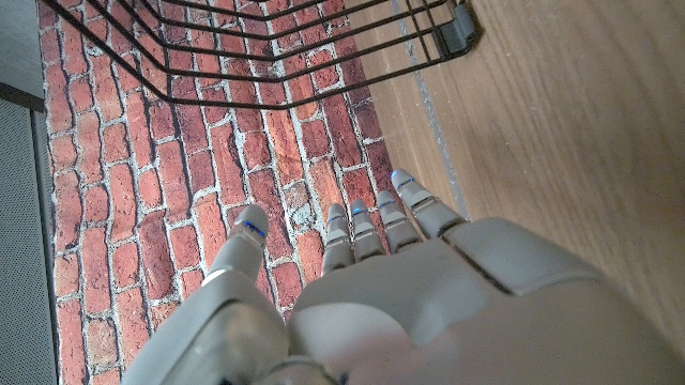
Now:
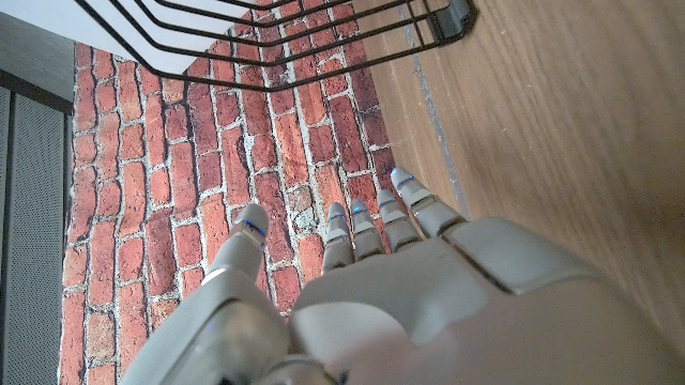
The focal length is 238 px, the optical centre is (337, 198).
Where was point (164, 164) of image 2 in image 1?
[152, 165]
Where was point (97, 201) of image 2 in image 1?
[83, 207]
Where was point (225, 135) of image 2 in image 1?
[214, 132]
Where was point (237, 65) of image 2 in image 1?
[222, 58]
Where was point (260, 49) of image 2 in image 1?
[246, 40]
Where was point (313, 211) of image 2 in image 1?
[310, 207]
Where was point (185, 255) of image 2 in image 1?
[182, 257]
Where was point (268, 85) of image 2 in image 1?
[256, 78]
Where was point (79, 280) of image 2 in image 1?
[73, 289]
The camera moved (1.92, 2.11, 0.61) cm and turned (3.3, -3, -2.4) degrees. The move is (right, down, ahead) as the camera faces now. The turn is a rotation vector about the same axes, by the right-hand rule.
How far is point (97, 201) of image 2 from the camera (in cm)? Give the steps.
Same point in image 1: (83, 207)
Lens distortion: small
With the camera's turn undone = (83, 207) rotated by (-3.3, 3, 2.4) degrees = (107, 210)
Disparity in x = 107 - 97 = 10 px
Pixels from centre = 107 - 337 = -230 px
Depth = (focal length * move right - pixels from centre * move ahead) / disparity = (238 * 1.92 - (-230) * 0.61) / 10 = (456.96 - (-140.3)) / 10 = 597.26 / 10 = 59.7 cm
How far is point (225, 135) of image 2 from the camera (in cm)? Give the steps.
Same point in image 1: (214, 132)
Lens distortion: small
With the camera's turn undone = (214, 132) rotated by (-3.3, 3, 2.4) degrees = (233, 143)
Disparity in x = 233 - 225 = 8 px, too small to triangulate
Depth: about 58.9 cm
